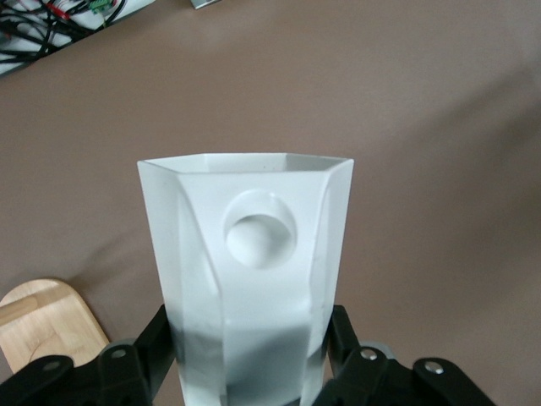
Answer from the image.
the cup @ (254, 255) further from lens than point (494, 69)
Nope
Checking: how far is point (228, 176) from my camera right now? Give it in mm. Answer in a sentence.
Point (228, 176) is at a depth of 103 mm.
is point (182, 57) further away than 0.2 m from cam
Yep
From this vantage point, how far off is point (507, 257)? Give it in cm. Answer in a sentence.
Looking through the camera, point (507, 257) is about 58.0 cm away.
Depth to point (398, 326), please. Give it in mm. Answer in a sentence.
Relative to the camera, point (398, 326) sits at a depth of 560 mm.
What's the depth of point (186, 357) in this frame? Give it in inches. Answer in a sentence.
Relative to the camera, point (186, 357) sits at a depth of 5.3 in.
